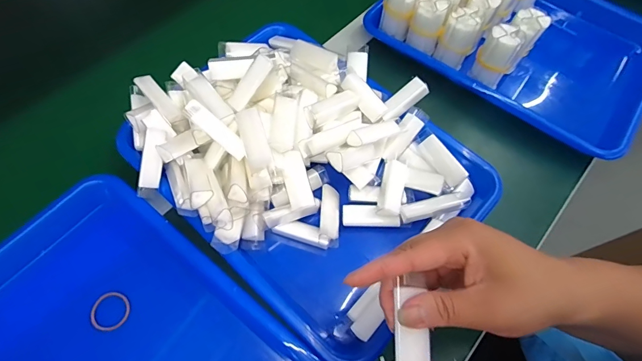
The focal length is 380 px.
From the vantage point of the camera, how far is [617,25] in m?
0.52

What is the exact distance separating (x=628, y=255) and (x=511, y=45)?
0.73 m

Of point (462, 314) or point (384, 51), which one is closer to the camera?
point (462, 314)

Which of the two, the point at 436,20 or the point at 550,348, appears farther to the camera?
the point at 436,20

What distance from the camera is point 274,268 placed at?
0.35m

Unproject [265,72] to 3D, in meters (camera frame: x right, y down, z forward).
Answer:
(-0.050, -0.098, 0.340)

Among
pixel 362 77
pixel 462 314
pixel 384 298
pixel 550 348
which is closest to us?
pixel 462 314

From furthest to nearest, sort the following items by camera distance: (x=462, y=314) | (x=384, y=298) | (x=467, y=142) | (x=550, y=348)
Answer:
(x=467, y=142), (x=550, y=348), (x=384, y=298), (x=462, y=314)

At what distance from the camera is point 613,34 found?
1.712 ft

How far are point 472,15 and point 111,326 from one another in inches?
18.74

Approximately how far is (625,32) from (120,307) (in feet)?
2.26

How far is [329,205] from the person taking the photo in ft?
1.21

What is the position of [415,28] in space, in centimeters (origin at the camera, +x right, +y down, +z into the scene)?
(11.0, -17.8, 44.2)

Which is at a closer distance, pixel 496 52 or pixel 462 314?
pixel 462 314

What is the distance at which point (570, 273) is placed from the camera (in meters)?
0.24

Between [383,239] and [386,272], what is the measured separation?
14.1 cm

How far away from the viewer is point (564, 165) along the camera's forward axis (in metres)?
0.42

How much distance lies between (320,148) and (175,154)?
0.455ft

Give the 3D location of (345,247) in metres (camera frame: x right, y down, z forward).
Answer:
(0.023, 0.064, 0.362)

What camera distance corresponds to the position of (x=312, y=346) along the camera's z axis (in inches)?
11.94

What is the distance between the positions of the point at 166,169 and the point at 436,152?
0.883ft

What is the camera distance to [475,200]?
38.7 cm

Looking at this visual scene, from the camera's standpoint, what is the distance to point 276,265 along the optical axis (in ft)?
1.16
